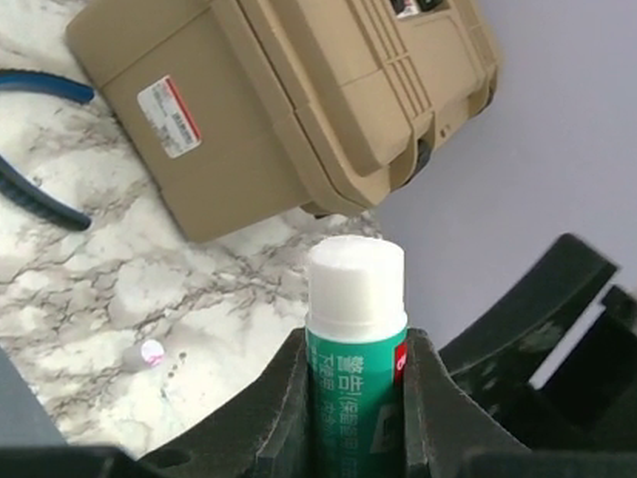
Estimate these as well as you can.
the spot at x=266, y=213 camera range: 18.8 inches
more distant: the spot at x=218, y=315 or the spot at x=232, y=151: the spot at x=218, y=315
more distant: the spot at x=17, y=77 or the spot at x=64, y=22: the spot at x=64, y=22
